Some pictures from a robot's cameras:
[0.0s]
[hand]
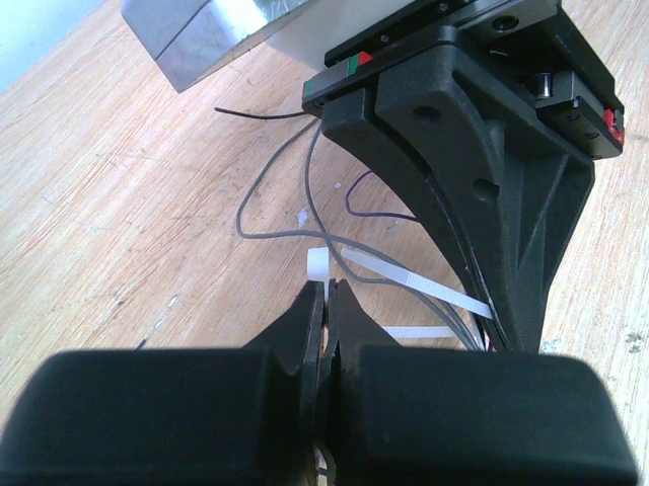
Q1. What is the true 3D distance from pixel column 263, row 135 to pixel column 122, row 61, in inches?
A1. 9.4 inches

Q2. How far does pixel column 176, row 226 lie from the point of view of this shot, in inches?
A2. 11.9 inches

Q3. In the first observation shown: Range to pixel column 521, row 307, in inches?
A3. 5.6 inches

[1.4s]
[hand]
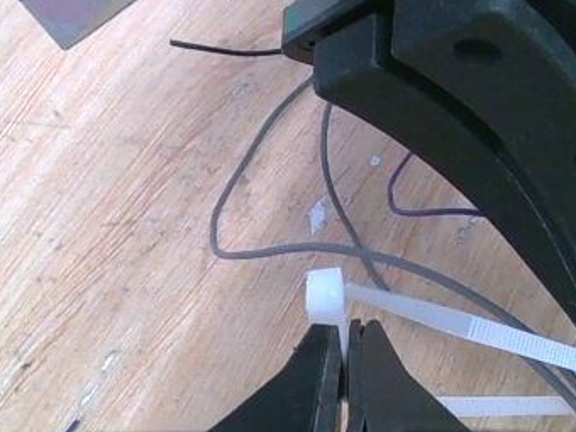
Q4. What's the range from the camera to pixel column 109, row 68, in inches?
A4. 15.2 inches

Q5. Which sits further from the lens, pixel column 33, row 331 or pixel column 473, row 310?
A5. pixel column 33, row 331

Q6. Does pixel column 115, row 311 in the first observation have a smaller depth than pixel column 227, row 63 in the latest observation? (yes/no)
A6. yes

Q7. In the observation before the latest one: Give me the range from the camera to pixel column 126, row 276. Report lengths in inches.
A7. 11.4 inches

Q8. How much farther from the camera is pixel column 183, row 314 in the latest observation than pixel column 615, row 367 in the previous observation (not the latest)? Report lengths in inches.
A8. 3.4 inches

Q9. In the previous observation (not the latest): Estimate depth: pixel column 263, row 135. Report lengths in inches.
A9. 13.0 inches

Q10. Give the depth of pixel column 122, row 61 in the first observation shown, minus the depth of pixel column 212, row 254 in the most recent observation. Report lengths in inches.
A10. 6.1 inches

